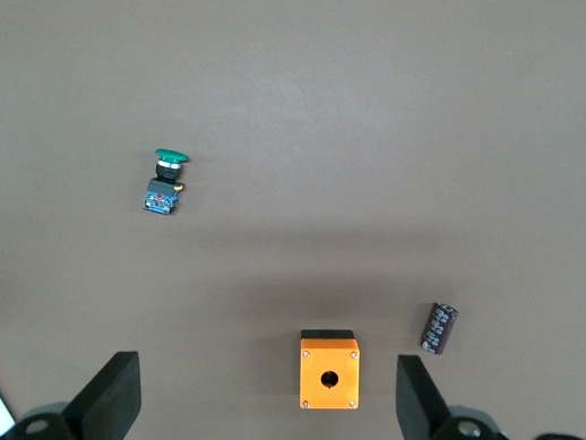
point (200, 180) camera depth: 0.573 meters.
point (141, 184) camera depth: 0.576 meters.
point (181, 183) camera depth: 0.574 meters.
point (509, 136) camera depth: 0.557 meters.
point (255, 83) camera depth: 0.554 meters.
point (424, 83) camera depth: 0.550 meters.
